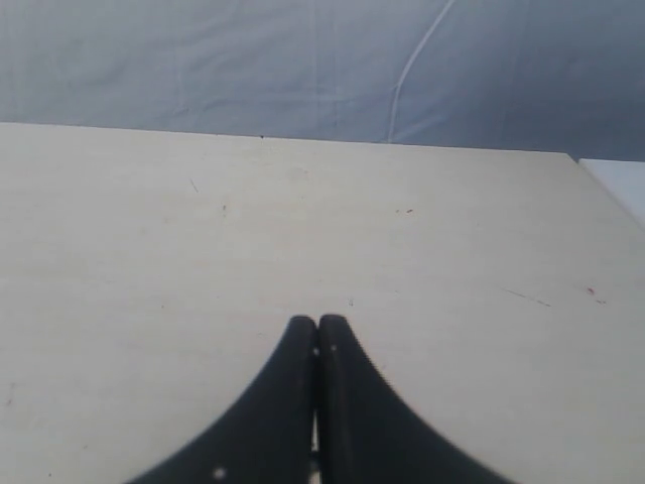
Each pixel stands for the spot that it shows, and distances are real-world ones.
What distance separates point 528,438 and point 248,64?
2.110 feet

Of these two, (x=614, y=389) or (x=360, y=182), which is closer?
(x=614, y=389)

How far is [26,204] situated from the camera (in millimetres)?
488

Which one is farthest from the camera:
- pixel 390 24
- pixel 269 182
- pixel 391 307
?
pixel 390 24

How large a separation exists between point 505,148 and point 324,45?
345mm

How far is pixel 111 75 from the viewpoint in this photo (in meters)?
0.786

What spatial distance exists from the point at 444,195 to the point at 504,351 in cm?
23.5

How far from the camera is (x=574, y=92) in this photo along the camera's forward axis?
781 millimetres

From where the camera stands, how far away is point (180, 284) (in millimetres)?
410

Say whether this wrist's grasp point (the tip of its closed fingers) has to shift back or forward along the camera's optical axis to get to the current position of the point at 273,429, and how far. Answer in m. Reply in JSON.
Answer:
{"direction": "back", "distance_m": 0.049}

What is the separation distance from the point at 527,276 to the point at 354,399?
0.416 meters

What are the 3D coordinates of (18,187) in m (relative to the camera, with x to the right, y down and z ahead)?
(-0.309, -0.036, 0.513)

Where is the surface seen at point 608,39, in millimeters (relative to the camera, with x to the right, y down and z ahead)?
(424, -269, 741)

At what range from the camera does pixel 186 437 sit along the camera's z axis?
0.299 meters

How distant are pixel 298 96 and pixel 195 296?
1.576ft

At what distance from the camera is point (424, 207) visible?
0.544m

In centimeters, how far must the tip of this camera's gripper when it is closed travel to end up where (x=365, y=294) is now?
30.0

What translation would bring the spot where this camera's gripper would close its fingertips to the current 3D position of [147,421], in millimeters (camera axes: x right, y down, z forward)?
(-105, 90, 185)

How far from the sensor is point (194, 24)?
2.447 ft

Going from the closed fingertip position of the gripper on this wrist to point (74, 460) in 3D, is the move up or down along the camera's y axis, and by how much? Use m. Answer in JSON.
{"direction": "down", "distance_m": 0.102}

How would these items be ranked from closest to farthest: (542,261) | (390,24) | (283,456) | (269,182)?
(283,456) < (542,261) < (269,182) < (390,24)

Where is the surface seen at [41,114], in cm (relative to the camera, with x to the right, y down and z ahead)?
(-45.7, -17.6, 82.1)

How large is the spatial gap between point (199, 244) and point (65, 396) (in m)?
0.175

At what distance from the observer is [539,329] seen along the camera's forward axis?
396 millimetres

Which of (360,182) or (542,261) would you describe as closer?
(542,261)

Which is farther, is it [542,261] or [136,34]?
[136,34]

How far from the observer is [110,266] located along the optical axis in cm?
42.2
